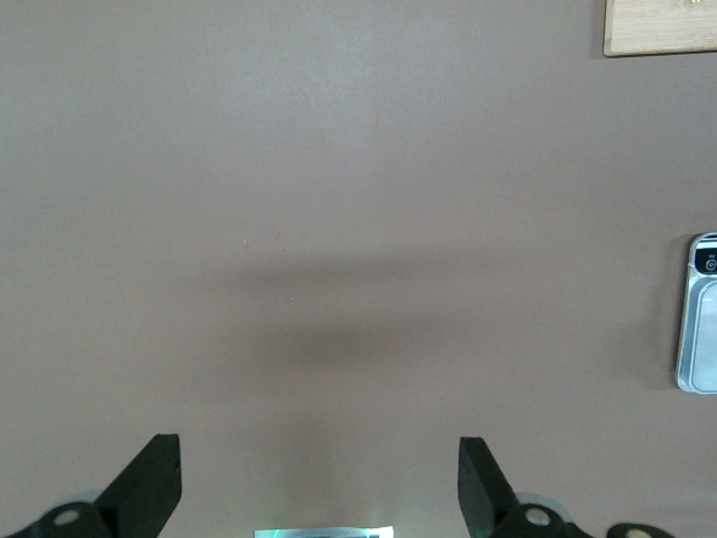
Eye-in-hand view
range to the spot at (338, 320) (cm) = 58
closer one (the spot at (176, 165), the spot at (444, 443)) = spot at (176, 165)
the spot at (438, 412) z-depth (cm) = 61
